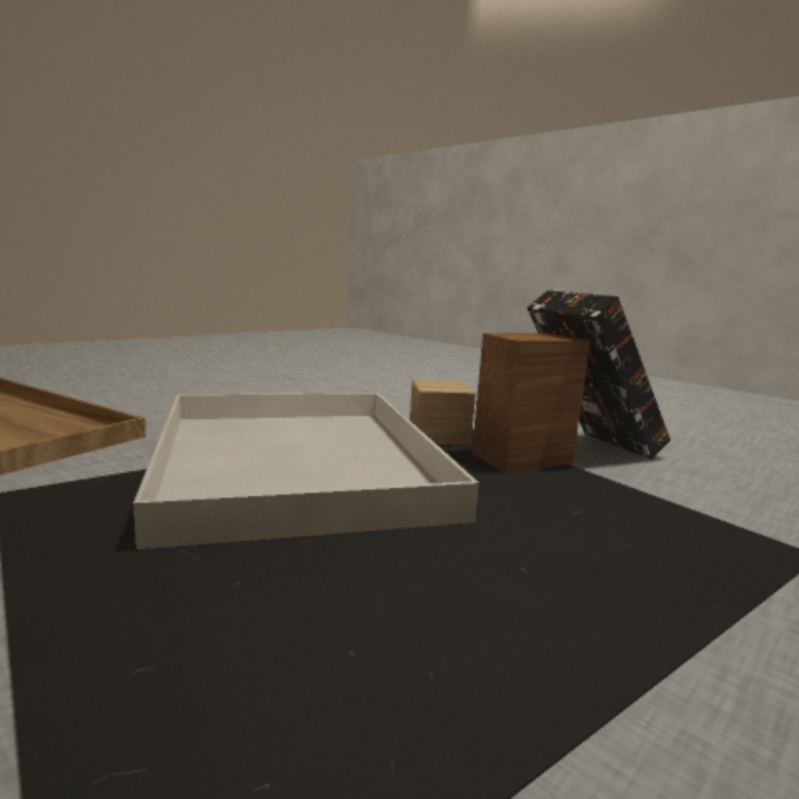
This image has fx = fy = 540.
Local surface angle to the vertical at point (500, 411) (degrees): 0
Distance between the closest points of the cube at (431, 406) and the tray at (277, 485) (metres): 0.011
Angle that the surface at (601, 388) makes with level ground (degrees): 54
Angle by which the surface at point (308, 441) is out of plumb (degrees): 90
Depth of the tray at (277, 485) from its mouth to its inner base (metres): 0.022
